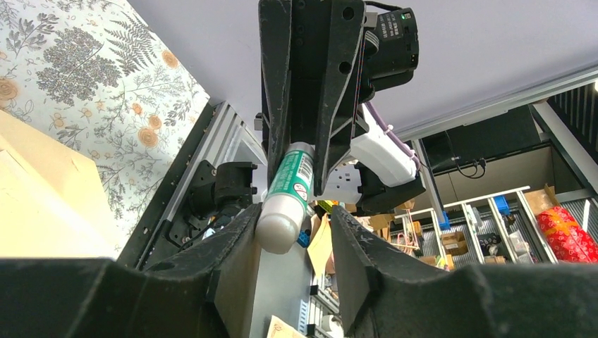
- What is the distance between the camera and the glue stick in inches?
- 5.1 inches.
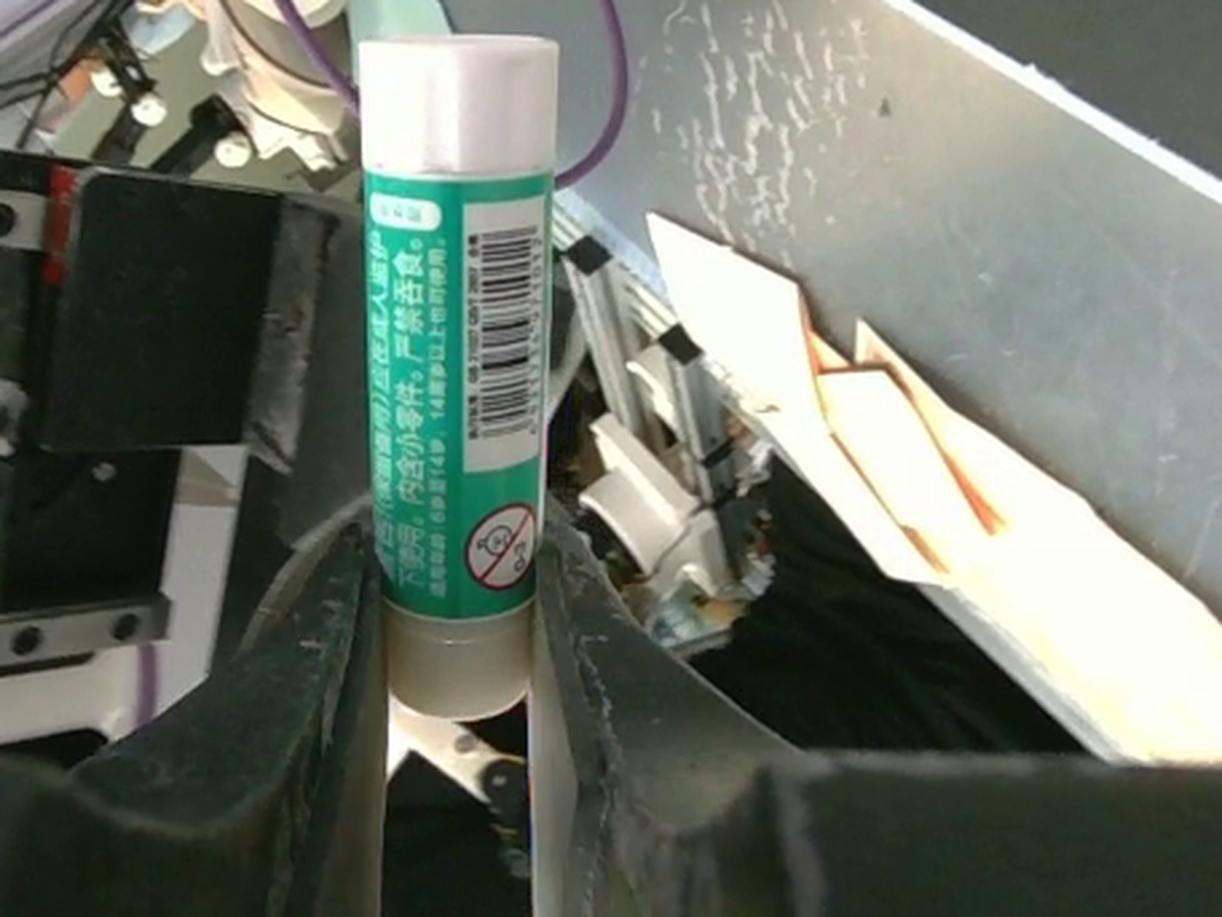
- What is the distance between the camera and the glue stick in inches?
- 4.2 inches.
